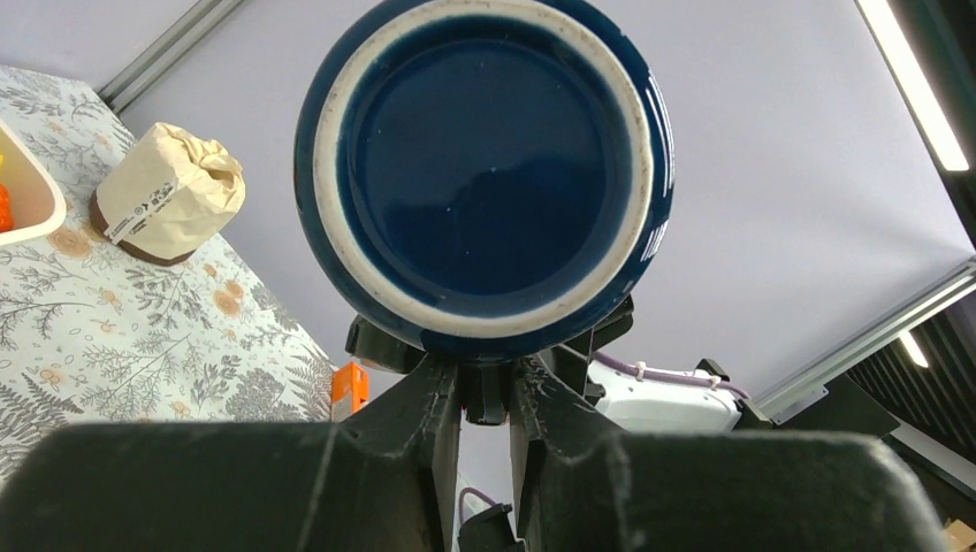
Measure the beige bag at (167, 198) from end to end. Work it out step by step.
Physical span ≈ 15.4 cm
Edge pixels: (123, 247), (217, 143)
Apparent span = √((217 − 123)² + (247 − 143)²) = 140 px
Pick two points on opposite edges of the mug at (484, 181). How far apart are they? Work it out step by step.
Physical span ≈ 7.7 cm
Edge pixels: (295, 181), (672, 181)
Apparent span = 672 − 295 = 377 px
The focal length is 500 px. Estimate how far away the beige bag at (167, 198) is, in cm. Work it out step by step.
Depth = focal length × physical span / apparent span = 500 × 15.4 / 140 = 55.0 cm
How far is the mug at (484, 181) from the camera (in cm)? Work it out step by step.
Depth = focal length × physical span / apparent span = 500 × 7.7 / 377 = 10.2 cm
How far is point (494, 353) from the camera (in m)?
0.106
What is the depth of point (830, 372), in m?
0.849
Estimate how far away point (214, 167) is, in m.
0.560
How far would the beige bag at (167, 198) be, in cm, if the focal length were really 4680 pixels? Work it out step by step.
Depth = focal length × physical span / apparent span = 4680 × 15.4 / 140 = 514.8 cm
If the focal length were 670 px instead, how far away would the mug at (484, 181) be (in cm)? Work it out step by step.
Depth = focal length × physical span / apparent span = 670 × 7.7 / 377 = 13.7 cm
